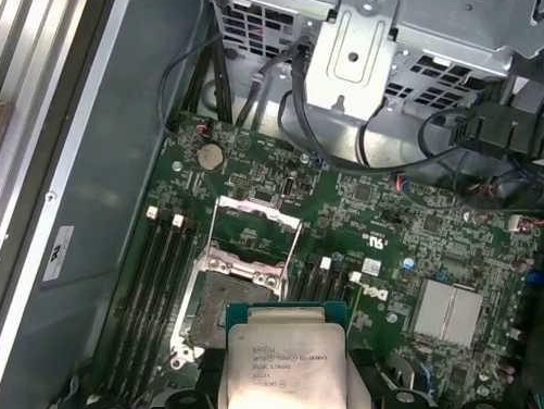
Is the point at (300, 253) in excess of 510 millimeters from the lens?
no
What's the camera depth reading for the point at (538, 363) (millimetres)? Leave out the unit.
300
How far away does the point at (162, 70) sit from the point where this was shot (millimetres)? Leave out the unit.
293
